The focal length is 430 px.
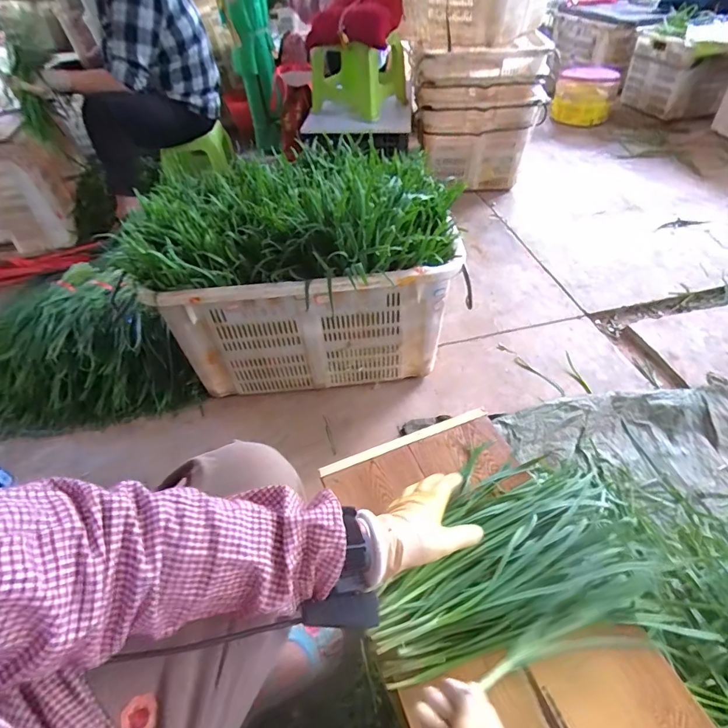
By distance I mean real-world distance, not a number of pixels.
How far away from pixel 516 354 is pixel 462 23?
3.714 feet

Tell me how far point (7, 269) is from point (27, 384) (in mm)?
772

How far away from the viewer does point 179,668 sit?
38.0 centimetres

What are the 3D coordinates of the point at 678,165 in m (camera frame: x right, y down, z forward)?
(1.407, -0.890, 1.921)

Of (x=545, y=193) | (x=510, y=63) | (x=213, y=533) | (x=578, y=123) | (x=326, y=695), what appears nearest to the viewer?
(x=213, y=533)

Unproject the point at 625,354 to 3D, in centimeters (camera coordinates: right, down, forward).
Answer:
(70.0, -2.4, 114.8)

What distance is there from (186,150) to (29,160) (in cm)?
57.5

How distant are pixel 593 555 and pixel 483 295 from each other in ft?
3.013

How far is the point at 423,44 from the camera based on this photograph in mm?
1555

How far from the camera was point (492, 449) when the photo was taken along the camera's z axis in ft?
2.294

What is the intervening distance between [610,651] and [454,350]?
0.796 metres

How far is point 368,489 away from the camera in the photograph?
2.185 ft

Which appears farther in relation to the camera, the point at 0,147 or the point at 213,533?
the point at 0,147

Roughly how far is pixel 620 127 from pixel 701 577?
2.265 metres

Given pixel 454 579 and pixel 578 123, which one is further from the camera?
pixel 578 123

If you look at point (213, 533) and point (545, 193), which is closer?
point (213, 533)

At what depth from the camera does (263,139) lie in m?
2.083

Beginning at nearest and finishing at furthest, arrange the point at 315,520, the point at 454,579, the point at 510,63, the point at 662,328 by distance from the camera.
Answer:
the point at 315,520
the point at 454,579
the point at 662,328
the point at 510,63

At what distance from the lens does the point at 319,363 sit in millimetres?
1010

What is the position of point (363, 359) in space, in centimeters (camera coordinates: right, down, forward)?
(-0.2, -1.0, 101.7)

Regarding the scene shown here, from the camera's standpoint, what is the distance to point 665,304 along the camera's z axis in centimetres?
129.6

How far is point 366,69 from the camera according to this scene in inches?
56.67

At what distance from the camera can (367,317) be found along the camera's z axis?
915mm
